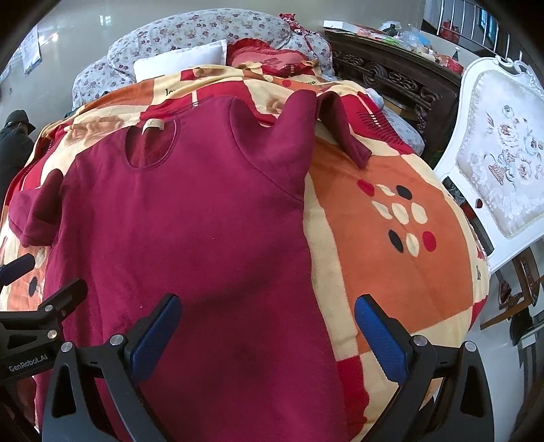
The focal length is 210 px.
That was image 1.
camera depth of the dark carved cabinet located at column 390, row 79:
66.1 centimetres.
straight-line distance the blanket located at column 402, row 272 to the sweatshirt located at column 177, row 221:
25.6 centimetres.
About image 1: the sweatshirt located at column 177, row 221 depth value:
21.0 centimetres.
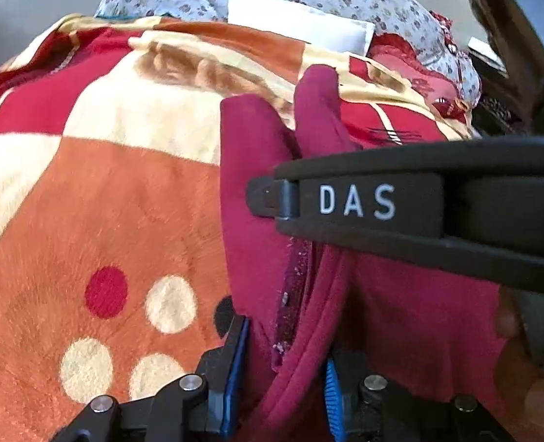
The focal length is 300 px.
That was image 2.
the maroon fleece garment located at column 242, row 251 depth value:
11.4 centimetres.
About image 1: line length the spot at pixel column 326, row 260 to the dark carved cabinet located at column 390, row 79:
104.5 centimetres.
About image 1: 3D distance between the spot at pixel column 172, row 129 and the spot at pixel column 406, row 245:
37.5 centimetres.
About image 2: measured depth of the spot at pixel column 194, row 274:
18.2 centimetres.
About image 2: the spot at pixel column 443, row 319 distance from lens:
17.5 centimetres.
